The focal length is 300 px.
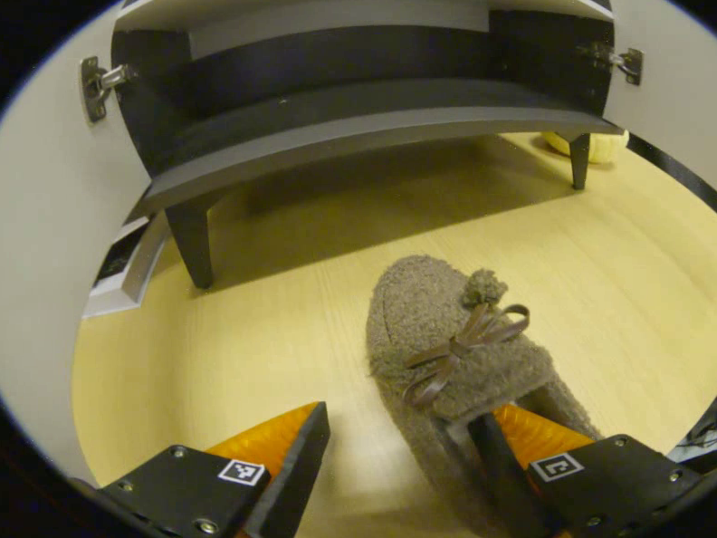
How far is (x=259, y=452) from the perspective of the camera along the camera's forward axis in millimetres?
74

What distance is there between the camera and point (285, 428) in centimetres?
9.1

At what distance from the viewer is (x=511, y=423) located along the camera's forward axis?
83mm

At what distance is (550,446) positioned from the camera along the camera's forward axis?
6.0cm

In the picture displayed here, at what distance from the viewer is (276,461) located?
70 millimetres
